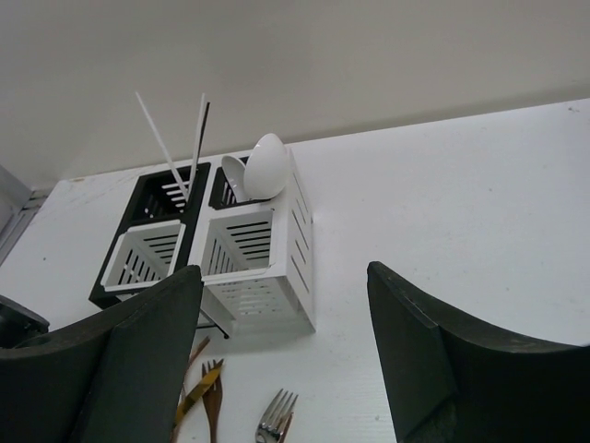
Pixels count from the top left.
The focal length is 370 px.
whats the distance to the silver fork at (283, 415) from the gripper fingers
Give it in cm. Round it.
The silver fork at (283, 415) is located 29 centimeters from the end effector's fingertips.
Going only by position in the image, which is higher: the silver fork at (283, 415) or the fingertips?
In the image, the fingertips appear higher than the silver fork at (283, 415).
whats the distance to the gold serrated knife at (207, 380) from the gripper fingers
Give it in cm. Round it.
The gold serrated knife at (207, 380) is located 32 centimeters from the end effector's fingertips.
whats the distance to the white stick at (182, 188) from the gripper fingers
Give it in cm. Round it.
The white stick at (182, 188) is located 35 centimeters from the end effector's fingertips.
